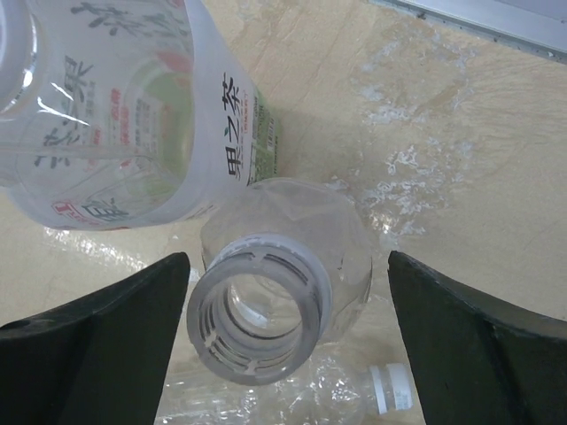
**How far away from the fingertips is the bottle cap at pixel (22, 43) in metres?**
roughly 0.11 meters

